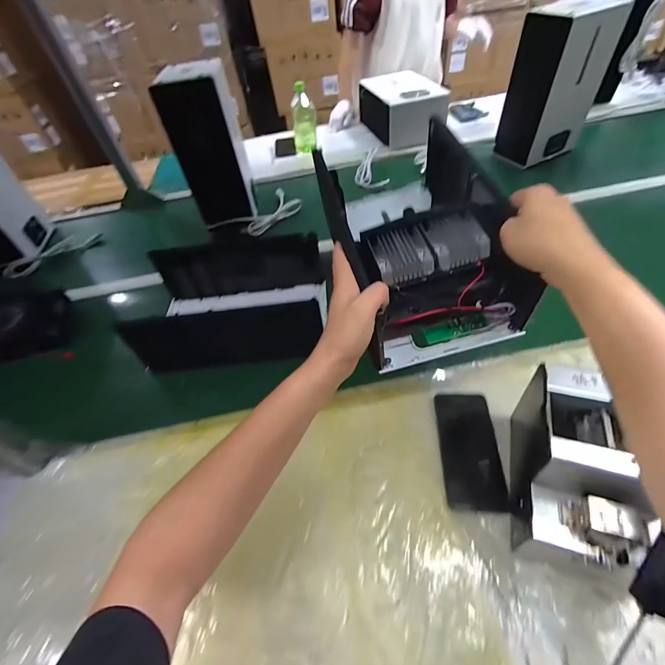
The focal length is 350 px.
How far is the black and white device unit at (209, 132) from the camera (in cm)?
87.0
